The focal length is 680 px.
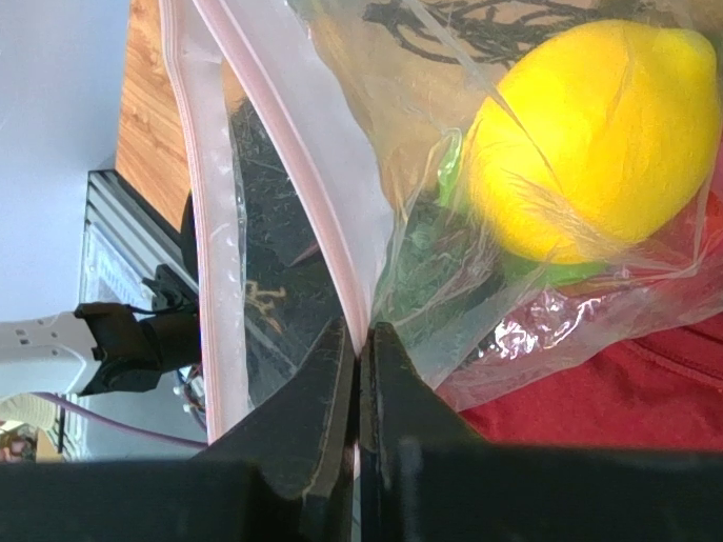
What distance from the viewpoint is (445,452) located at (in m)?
0.04

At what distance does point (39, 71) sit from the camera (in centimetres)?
79.0

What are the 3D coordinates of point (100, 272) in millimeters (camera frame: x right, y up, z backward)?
(-366, -1, -948)

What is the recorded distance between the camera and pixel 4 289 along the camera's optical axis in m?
0.94

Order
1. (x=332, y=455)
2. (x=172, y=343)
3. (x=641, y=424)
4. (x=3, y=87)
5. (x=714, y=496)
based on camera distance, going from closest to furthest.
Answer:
(x=714, y=496), (x=332, y=455), (x=641, y=424), (x=172, y=343), (x=3, y=87)

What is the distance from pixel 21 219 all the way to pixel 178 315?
314 mm

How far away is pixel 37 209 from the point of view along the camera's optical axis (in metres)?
0.90

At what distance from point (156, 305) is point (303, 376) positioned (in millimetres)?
744

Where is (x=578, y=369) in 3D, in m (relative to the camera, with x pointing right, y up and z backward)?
(0.120, -0.055, -0.378)

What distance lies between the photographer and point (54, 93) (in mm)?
817

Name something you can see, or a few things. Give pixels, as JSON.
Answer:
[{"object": "lemon", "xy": [593, 137]}]

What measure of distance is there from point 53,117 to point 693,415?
78.6cm

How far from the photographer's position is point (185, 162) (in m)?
0.73

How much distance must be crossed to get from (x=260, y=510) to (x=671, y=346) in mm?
348

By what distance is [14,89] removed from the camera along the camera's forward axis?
0.78 meters

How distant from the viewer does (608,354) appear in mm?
365

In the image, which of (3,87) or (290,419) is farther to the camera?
(3,87)

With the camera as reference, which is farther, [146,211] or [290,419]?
[146,211]
